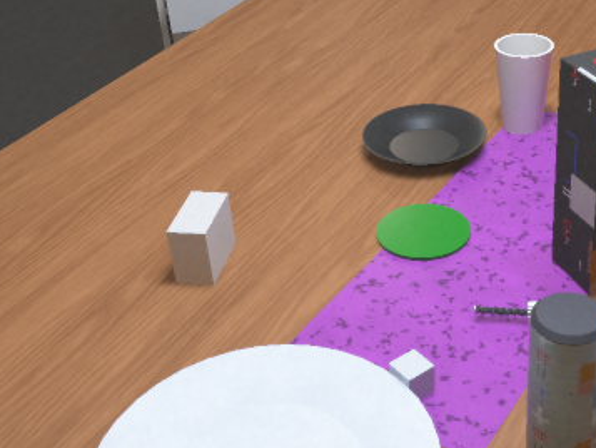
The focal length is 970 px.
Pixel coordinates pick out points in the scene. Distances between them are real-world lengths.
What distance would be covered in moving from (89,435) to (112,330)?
4.97 inches

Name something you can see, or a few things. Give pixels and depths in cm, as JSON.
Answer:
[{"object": "cup", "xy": [523, 81], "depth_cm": 106.3}, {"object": "coaster", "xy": [423, 231], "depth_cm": 96.1}]

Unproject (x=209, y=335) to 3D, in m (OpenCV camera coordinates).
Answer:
(-0.077, 0.097, 0.872)

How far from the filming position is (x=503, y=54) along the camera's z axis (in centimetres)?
105.6

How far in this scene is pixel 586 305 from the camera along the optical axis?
0.646 meters

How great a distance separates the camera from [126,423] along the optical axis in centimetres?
76.9

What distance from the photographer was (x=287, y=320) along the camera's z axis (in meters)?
0.878

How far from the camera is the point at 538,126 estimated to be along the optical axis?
3.632 ft

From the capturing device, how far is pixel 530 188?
1014 mm

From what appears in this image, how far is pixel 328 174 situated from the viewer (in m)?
1.078

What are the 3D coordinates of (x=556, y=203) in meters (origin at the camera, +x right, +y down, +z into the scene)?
(0.235, -0.018, 0.868)

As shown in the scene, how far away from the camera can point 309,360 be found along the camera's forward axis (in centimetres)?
80.8
